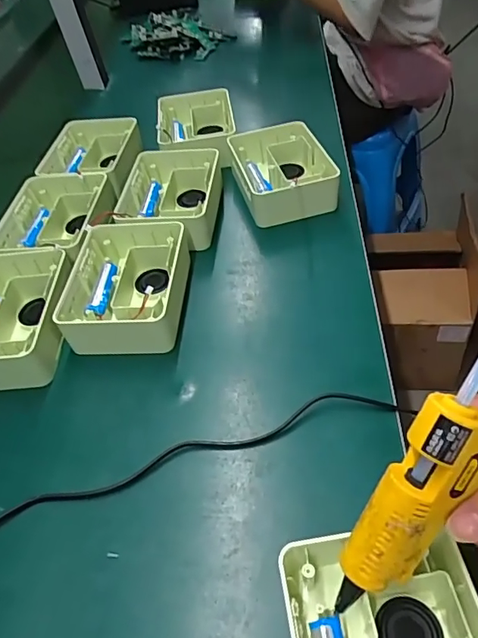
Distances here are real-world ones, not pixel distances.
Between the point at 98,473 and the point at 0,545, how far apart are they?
8.0 centimetres

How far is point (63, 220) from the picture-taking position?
600 mm

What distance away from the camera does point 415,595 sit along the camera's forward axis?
0.306 m

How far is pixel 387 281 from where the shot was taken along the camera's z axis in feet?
3.588

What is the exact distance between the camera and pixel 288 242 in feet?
1.858

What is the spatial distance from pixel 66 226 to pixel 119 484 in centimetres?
35.6

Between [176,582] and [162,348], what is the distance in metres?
0.198

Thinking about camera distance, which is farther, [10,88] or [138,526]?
[10,88]

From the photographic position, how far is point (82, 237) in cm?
52.7

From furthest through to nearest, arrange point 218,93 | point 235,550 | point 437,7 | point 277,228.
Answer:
1. point 437,7
2. point 218,93
3. point 277,228
4. point 235,550

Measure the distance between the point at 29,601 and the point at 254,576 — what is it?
15.1cm

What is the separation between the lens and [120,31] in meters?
1.080

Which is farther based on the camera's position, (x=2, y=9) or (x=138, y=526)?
(x=2, y=9)

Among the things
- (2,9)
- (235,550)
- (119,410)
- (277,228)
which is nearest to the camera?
(235,550)

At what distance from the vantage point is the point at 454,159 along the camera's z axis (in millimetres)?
1720

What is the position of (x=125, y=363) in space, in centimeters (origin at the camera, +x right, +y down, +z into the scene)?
(-10.8, 4.2, 47.0)

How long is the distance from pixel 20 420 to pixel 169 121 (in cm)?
49.3

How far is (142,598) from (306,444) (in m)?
0.158

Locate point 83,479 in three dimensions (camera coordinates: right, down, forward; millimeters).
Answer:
(-122, 126, 390)

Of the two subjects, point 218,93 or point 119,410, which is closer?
point 119,410

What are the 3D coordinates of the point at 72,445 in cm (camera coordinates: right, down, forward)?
(-14.0, 10.6, 41.7)

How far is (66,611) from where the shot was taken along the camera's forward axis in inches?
12.95

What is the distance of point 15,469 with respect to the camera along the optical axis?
0.405 metres
